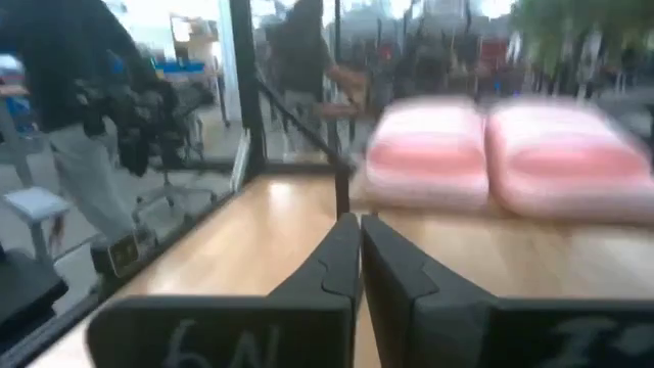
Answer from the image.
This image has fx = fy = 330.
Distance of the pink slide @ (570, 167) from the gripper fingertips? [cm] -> 21.8
